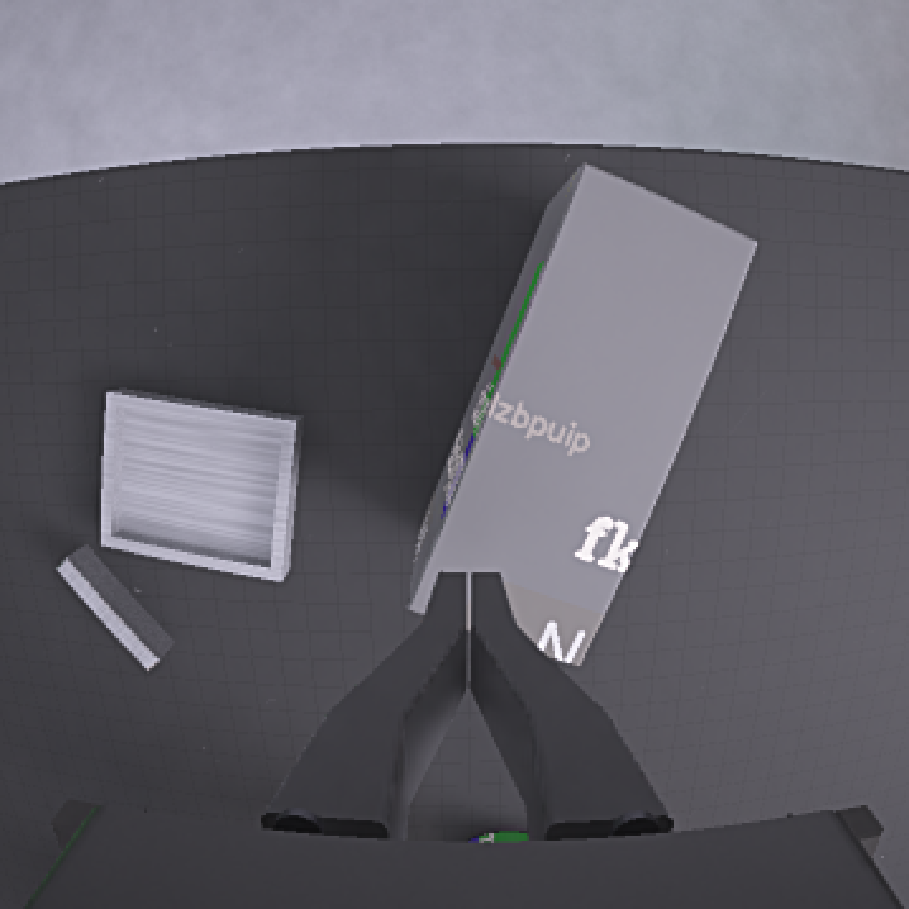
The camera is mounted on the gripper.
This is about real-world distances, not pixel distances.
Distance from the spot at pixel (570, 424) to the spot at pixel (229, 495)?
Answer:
approx. 13 centimetres
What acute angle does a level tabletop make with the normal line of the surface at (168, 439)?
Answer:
approx. 90°
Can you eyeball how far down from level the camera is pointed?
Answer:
approx. 79°
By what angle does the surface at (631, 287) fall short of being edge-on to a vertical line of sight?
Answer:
approx. 90°
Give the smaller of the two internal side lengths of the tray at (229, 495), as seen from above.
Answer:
approx. 5 centimetres
